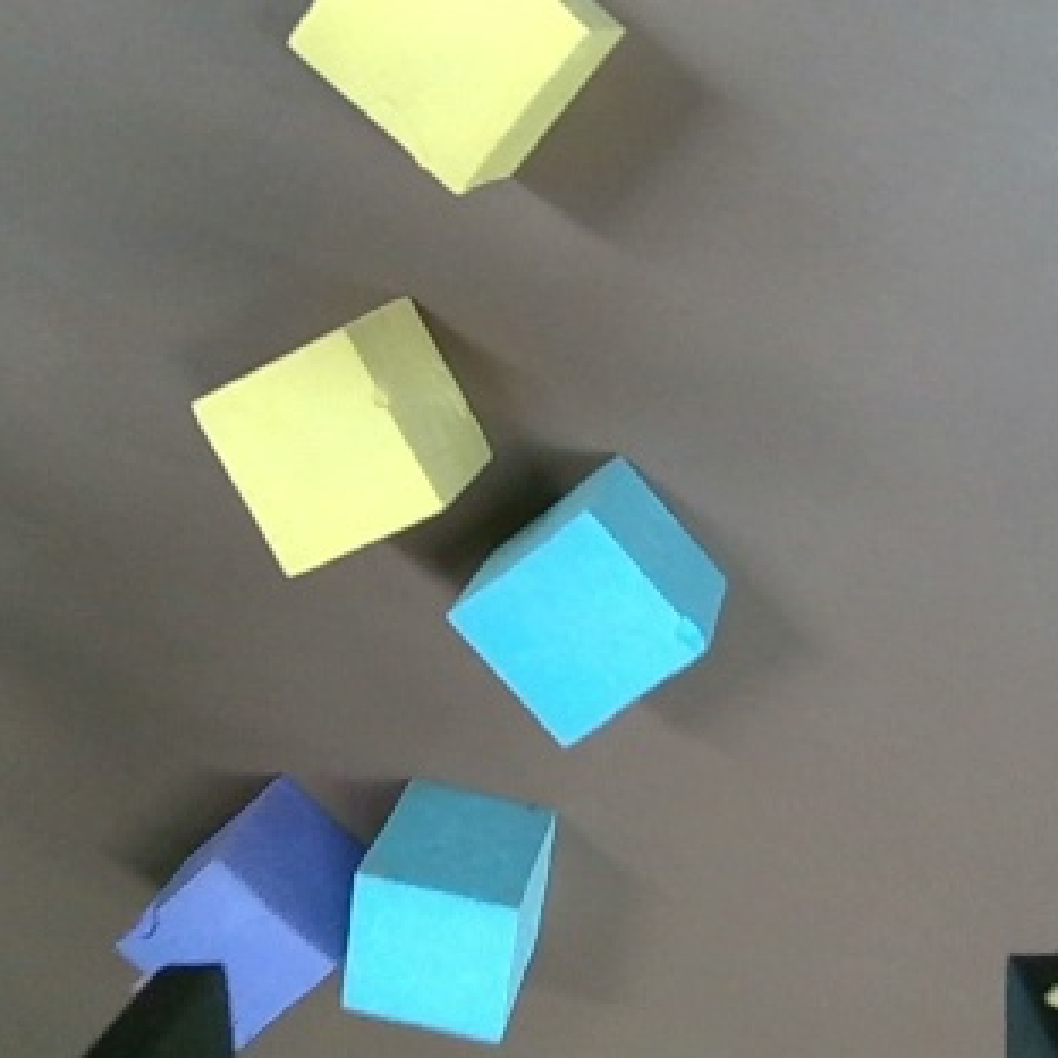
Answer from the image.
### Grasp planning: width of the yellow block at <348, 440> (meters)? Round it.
0.08 m, roughly.

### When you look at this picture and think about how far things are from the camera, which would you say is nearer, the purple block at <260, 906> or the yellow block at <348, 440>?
The yellow block is the nearer one.

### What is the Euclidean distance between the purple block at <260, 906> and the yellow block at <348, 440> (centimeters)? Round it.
Close to 18 cm.

